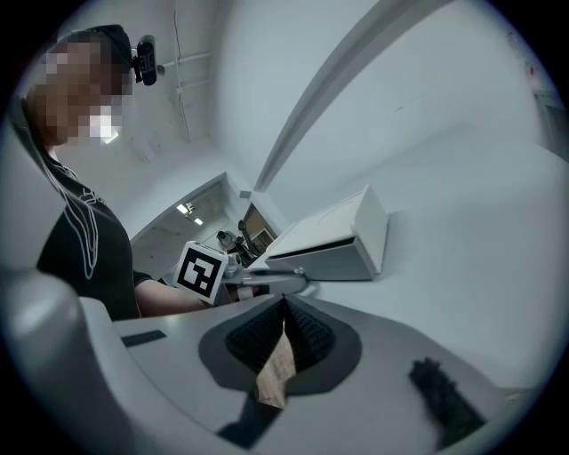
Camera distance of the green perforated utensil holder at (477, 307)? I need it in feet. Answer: not in this picture
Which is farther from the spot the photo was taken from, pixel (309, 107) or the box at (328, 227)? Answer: pixel (309, 107)
